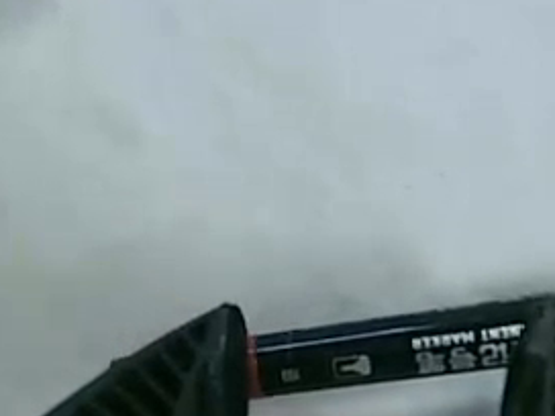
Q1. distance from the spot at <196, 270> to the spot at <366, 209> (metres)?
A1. 0.030

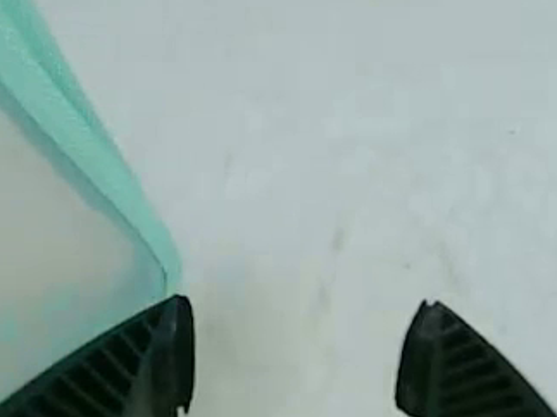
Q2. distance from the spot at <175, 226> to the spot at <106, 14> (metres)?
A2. 0.098

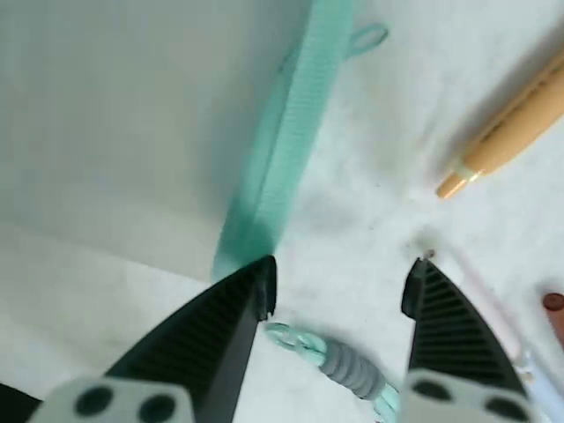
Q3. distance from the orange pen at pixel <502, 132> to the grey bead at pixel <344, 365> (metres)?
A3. 0.123

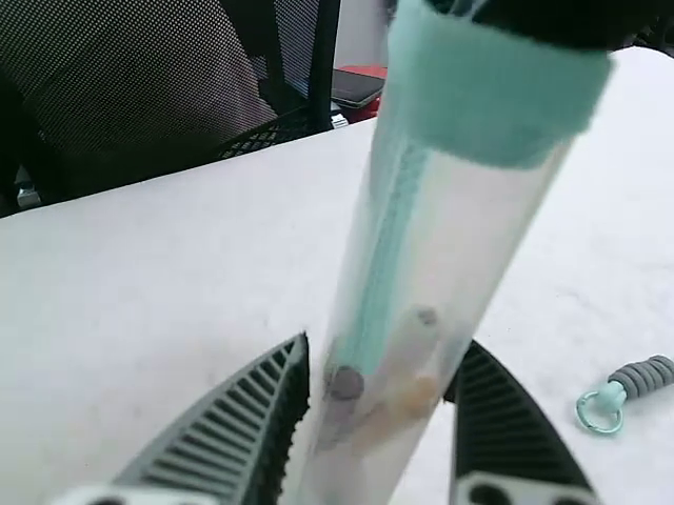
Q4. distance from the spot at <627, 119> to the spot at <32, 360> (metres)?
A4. 0.573

